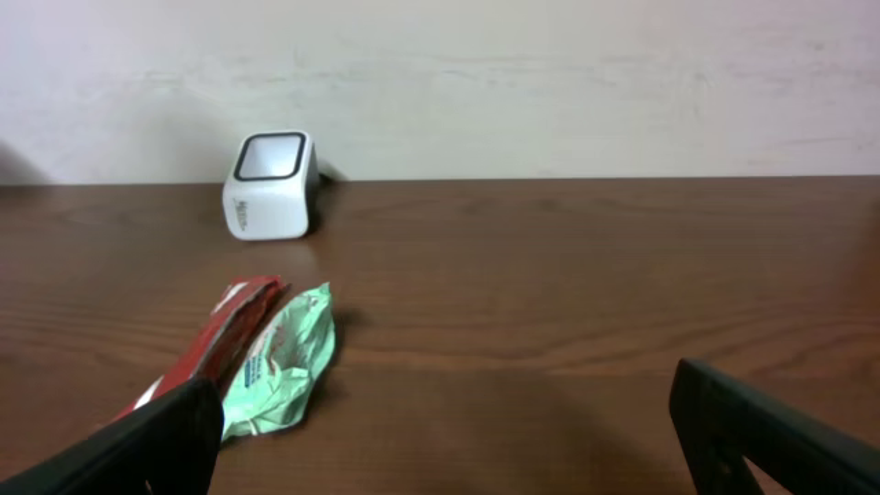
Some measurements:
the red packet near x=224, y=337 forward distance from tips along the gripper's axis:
0.19 m
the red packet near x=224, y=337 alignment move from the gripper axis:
0.15 m left; 0.12 m down
